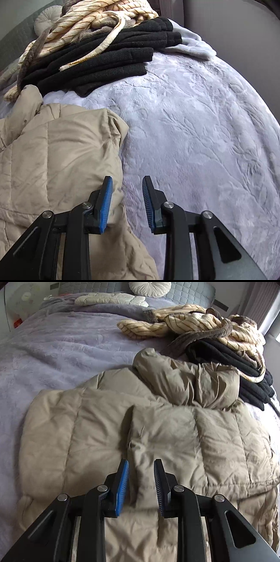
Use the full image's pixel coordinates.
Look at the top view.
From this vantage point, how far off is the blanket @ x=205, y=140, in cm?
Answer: 16.6 centimetres
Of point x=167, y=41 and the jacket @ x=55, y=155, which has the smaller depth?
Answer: The jacket @ x=55, y=155
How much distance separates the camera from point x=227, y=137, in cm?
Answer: 16.7 centimetres
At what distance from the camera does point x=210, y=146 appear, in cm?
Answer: 16.2 centimetres
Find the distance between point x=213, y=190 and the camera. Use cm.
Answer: 13.5 centimetres
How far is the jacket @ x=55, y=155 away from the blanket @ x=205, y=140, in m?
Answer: 0.194 metres
